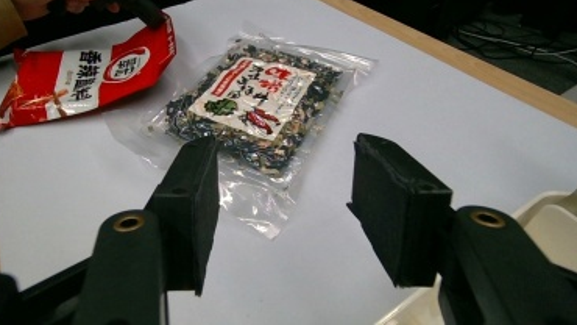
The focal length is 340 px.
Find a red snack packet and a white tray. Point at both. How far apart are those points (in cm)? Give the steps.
Red snack packet: pixel (83, 74), depth ≈ 42.5 cm
White tray: pixel (552, 216), depth ≈ 20.7 cm
Offset across the image ≈ 42.1 cm
Depth offset = 42.5 - 20.7 = 21.8 cm
Total distance = sqrt(offset across the image^2 + depth offset^2) = sqrt(42.1^2 + 21.8^2) = 47.4 cm
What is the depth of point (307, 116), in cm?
34.8
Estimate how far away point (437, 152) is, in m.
0.323
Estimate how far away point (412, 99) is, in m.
0.378
